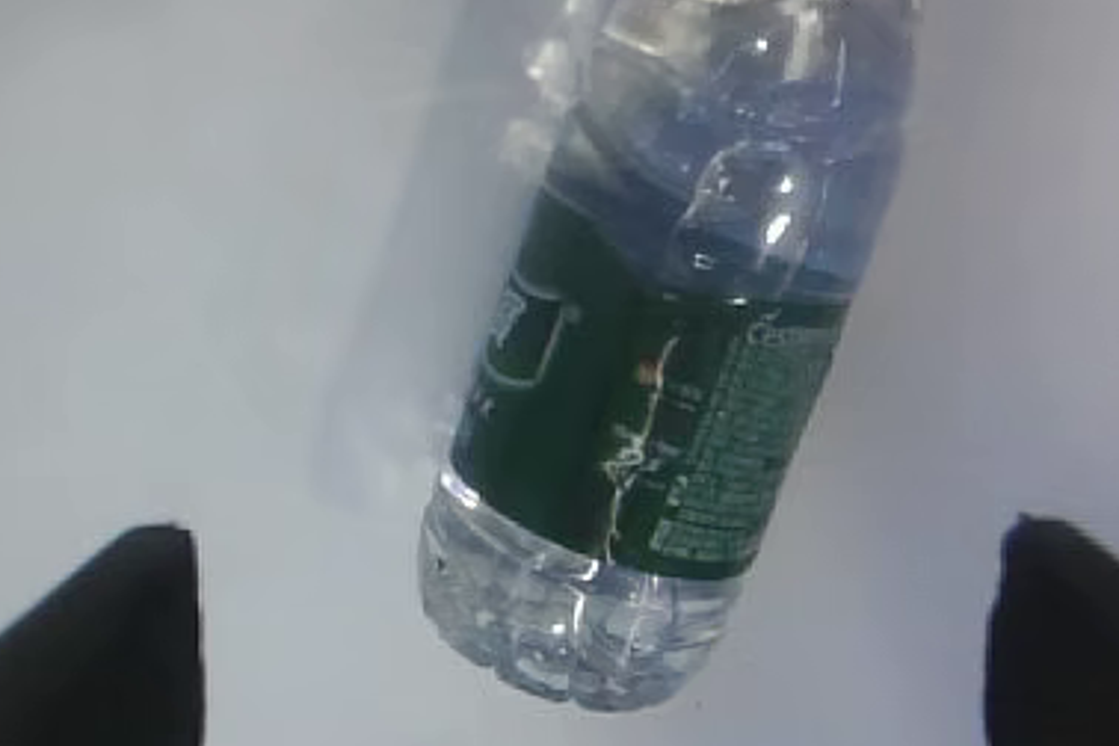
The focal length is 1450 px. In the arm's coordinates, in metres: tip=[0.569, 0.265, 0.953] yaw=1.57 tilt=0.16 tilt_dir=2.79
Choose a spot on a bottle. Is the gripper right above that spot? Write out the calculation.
Bottle: pixel (703, 264)
Where the gripper would land: (545, 266)
Gap right in the picture: about 0.026 m
Gap up in the picture: about 0.002 m
Picture right, in the arm's axes = (cos(yaw), sin(yaw)) = (cos(1.57), sin(1.57)) = (0.001, 1.000)
Picture up, in the arm's axes = (-sin(yaw), cos(yaw)) = (-1.000, 0.001)
Move = gap right * picture right + gap up * picture up = 0.026 * (0.001, 1.000) + 0.002 * (-1.000, 0.001) = (-0.002, 0.026) m
New position = tip + move = (0.569, 0.265) + (-0.002, 0.026) = (0.567, 0.291) m
Length of the move = sqrt((-0.002)^2 + 0.026^2) = 0.026 m
Lined up (within 0.02 m)? 0.026 >= 0.02, so no
